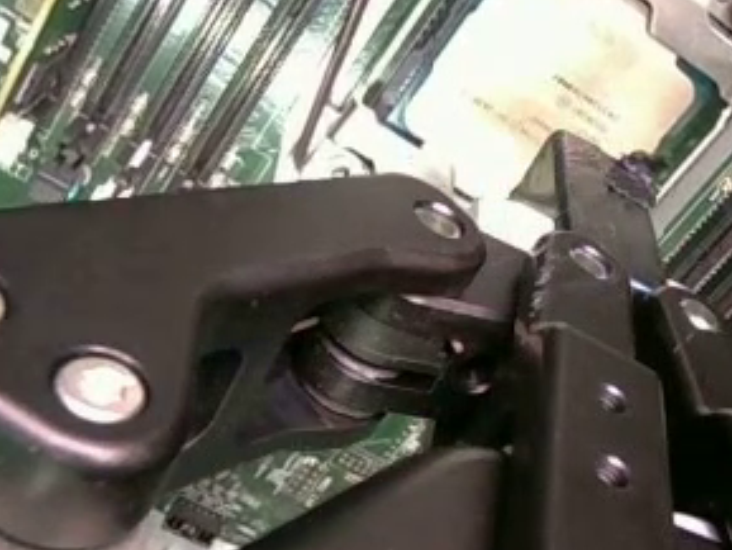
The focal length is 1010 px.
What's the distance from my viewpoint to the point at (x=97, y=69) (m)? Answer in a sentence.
The point at (x=97, y=69) sits 0.192 meters from the camera.
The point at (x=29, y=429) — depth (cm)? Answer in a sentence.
The range from the camera to the point at (x=29, y=429) is 6.7 centimeters.
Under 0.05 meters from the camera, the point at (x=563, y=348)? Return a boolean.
false
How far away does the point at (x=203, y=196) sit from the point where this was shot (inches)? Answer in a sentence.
The point at (x=203, y=196) sits 3.8 inches from the camera.
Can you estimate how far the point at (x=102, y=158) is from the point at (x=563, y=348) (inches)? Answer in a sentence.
The Euclidean distance from the point at (x=563, y=348) to the point at (x=102, y=158) measures 4.9 inches.
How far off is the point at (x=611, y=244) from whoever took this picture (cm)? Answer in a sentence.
In this image, the depth of the point at (x=611, y=244) is roughly 13.5 centimeters.
